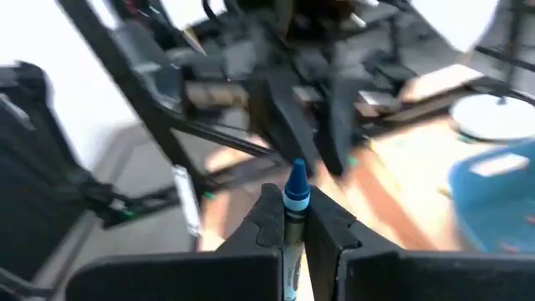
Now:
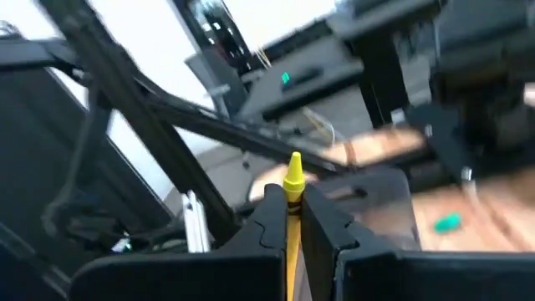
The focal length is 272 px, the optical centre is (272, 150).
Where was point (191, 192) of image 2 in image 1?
[180, 168]
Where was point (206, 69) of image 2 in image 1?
[130, 44]
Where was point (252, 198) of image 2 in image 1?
[210, 170]
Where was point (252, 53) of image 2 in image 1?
[176, 28]
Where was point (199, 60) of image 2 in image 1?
[122, 34]
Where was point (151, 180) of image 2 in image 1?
hidden
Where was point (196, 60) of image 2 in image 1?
[118, 34]
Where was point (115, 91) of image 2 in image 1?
[141, 111]
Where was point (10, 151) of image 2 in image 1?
out of view
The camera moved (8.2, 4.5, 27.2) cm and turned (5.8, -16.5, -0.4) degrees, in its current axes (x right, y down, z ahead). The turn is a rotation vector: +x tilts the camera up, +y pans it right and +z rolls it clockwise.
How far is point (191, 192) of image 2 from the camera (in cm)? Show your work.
Match in image 1: (180, 168)
Lens distortion: small
Without the rotation = (180, 168) rotated by (-5.8, 16.5, 0.4) degrees = (261, 194)
Parallax in x = 261 - 191 = 70 px
Pixels from centre = 261 - 272 = -11 px
Depth = (focal length * move right - pixels from centre * move ahead) / parallax = (272 * 8.2 - (-11) * 27.2) / 70 = (2230.4 - (-299.2)) / 70 = 2529.6 / 70 = 36.1 cm
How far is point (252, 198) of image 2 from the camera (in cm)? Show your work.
Match in image 1: (210, 170)
Lens distortion: small
Without the rotation = (210, 170) rotated by (-5.8, 16.5, 0.4) degrees = (289, 197)
Parallax in x = 289 - 252 = 37 px
Pixels from centre = 289 - 272 = 17 px
Depth = (focal length * move right - pixels from centre * move ahead) / parallax = (272 * 8.2 - 17 * 27.2) / 37 = (2230.4 - 462.4) / 37 = 1768 / 37 = 47.8 cm
